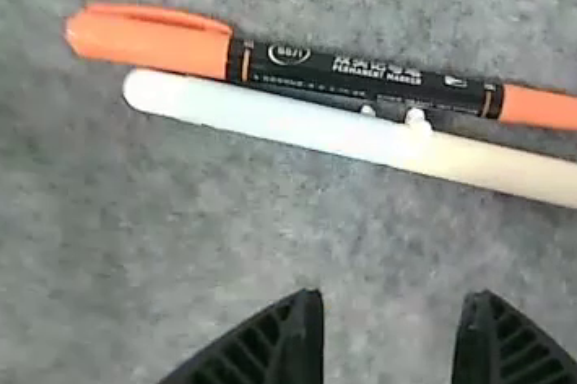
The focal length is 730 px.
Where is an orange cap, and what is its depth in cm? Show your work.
Location: (163, 39)
Edge pixels: (67, 23), (226, 50)
Apparent size = √((226 - 67)² + (50 - 23)²) = 161 px
Real size ≈ 4.2 cm
Distance = focal length · real size / apparent size = 730 · 4.2 / 161 = 19.0 cm
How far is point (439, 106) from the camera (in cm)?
20.5
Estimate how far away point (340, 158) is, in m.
0.207
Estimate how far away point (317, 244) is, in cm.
20.5
